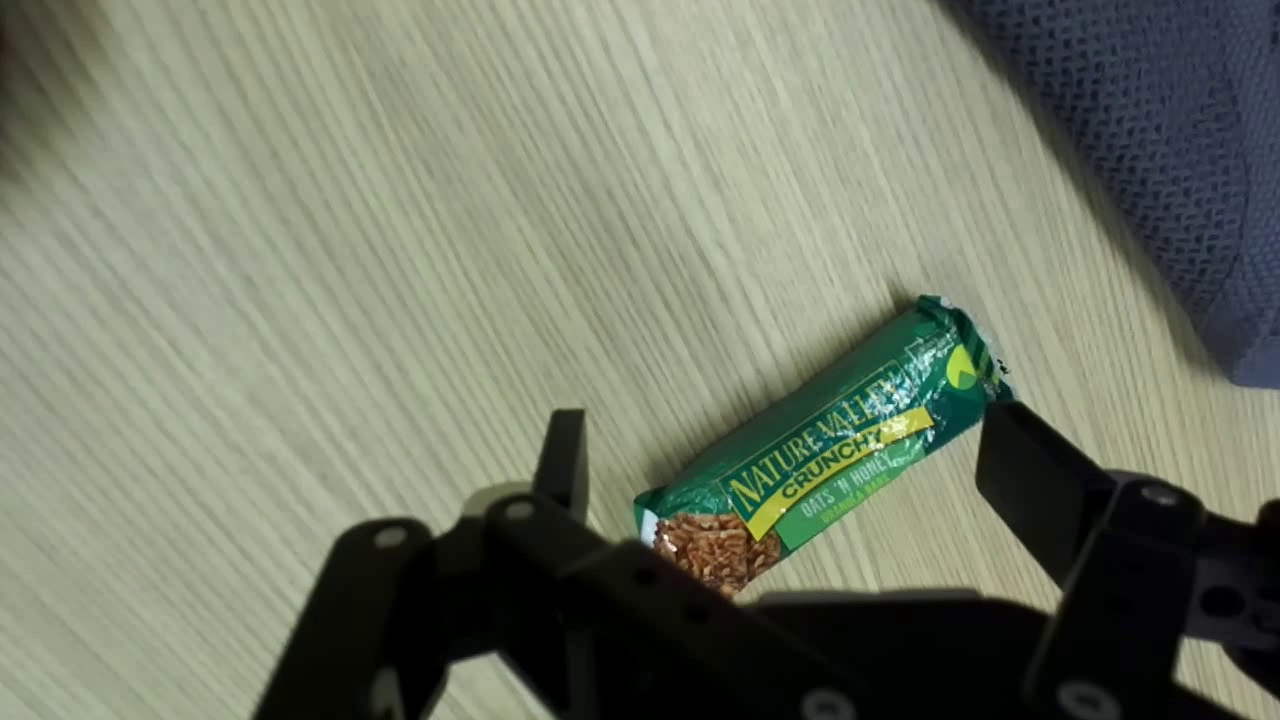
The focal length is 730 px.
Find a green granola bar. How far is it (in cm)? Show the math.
Pixel: (819, 450)
Opposite edges: (784, 398), (858, 503)
Apparent span = √((858 − 784)² + (503 − 398)²) = 128 px
True span ≈ 4.0 cm
Depth = focal length × true span / apparent span = 730 × 4.0 / 128 = 22.8 cm
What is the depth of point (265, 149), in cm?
19.2
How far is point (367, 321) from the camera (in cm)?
21.0
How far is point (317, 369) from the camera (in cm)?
21.2
